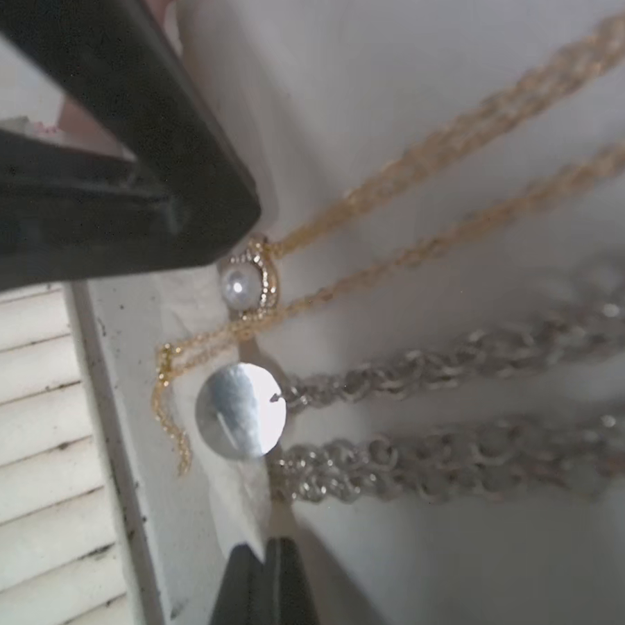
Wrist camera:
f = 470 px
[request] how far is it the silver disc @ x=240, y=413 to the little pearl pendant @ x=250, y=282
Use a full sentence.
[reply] Measured point to point, the silver disc and the little pearl pendant are 1.0 in apart.
